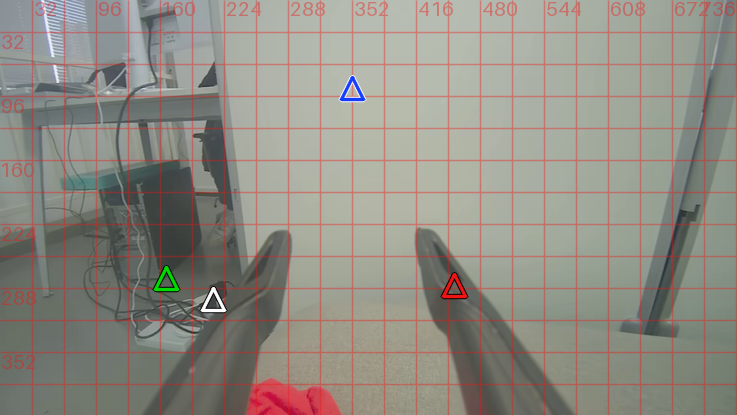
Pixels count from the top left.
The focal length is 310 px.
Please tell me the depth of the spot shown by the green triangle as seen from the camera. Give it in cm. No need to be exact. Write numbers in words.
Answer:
One hundred forty-three centimetres.
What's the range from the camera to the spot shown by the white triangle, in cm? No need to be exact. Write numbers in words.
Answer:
One hundred seventeen centimetres.
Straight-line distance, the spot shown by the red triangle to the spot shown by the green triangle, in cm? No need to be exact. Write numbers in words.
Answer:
One hundred seventy centimetres.
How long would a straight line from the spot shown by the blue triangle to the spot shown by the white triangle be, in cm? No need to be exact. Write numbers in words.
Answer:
Ninety-six centimetres.
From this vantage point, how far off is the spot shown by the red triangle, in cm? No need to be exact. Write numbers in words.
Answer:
Eight centimetres.
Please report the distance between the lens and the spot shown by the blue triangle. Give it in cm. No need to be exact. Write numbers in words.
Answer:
Sixty-nine centimetres.
